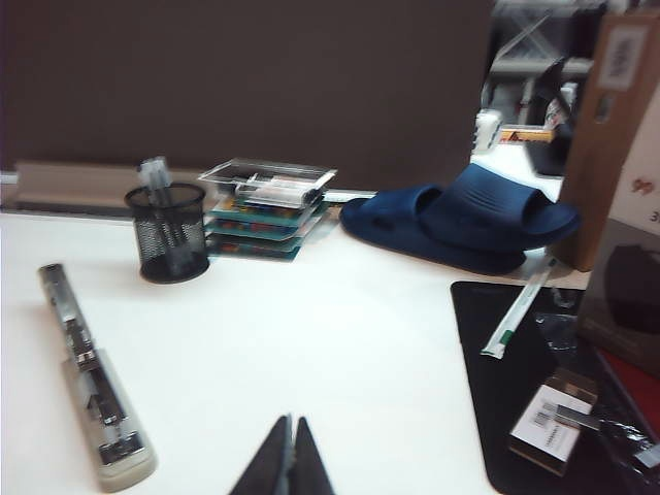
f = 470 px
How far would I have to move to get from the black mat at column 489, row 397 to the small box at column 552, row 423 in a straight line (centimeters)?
It's about 5.6 cm.
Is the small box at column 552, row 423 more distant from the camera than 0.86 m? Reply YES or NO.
NO.
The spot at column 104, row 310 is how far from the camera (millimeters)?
Maybe 508 mm.
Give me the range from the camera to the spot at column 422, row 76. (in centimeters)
Estimated at 71.4 cm.
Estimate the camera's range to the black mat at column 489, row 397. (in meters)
0.391 m, roughly.
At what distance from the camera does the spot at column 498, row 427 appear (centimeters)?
Roughly 36.2 cm.
